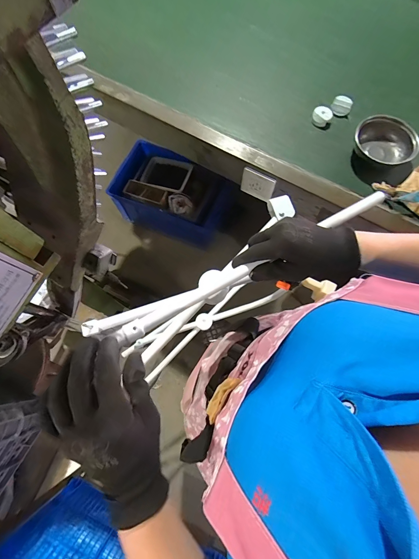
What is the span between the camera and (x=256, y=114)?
74.5cm

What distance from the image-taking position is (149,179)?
5.484 feet

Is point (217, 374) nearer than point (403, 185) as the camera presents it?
Yes

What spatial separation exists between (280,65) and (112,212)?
1105mm

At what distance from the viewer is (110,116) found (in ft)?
2.803

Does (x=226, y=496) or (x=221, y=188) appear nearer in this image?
(x=226, y=496)

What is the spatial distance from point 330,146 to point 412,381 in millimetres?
710

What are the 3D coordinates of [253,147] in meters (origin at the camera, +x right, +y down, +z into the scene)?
(0.112, -0.341, 0.713)

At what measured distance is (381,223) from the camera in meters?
0.635

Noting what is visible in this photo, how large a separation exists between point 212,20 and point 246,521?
69.85 inches

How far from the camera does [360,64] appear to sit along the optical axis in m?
0.916

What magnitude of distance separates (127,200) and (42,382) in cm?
93.1

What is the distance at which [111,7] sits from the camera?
1580 millimetres

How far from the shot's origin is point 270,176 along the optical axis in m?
0.690

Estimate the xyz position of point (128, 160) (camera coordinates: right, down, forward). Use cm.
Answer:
(-40.6, -59.4, 136.8)

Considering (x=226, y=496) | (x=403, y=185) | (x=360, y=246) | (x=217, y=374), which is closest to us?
(x=226, y=496)

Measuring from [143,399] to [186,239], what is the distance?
127.2cm

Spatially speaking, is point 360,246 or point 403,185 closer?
point 360,246

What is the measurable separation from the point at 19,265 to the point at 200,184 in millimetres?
1523

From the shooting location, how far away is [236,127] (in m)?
0.738

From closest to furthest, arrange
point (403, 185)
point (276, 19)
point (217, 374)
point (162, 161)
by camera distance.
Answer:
point (217, 374)
point (403, 185)
point (276, 19)
point (162, 161)

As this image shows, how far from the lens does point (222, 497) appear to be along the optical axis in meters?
0.202

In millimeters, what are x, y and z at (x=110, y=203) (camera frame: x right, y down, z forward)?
(-550, -423, 1523)
